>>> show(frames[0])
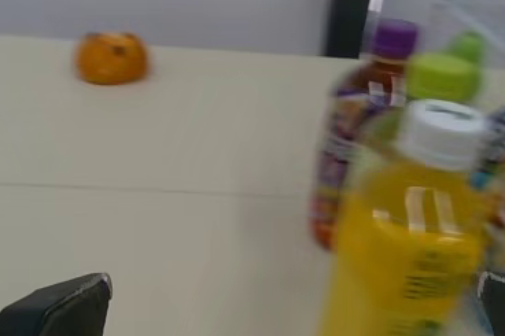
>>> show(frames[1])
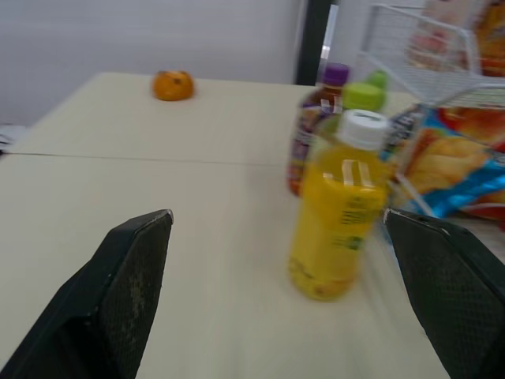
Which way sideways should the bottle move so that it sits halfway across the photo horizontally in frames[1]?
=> left
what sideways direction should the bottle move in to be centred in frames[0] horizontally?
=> left
